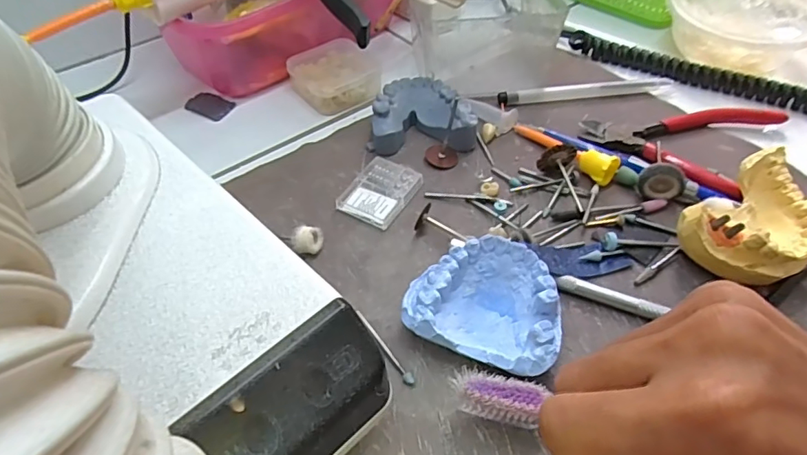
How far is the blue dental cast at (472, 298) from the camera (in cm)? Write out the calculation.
Edges: (400, 306), (560, 306)
True size ~ 7.4 cm
Apparent size = 560 - 400 = 160 px
Focal length ~ 530 px
Depth = focal length * true size / apparent size = 530 * 7.4 / 160 = 24.5 cm
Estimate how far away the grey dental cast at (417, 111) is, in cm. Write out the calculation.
Edges: (371, 119), (478, 119)
True size ~ 7.0 cm
Apparent size = 478 - 371 = 107 px
Depth = focal length * true size / apparent size = 530 * 7.0 / 107 = 34.7 cm
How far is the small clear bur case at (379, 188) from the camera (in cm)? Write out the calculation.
Edges: (403, 165), (358, 219)
True size ~ 4.2 cm
Apparent size = sqrt((403 - 358)**2 + (219 - 165)**2) = 70 px
Depth = focal length * true size / apparent size = 530 * 4.2 / 70 = 31.8 cm
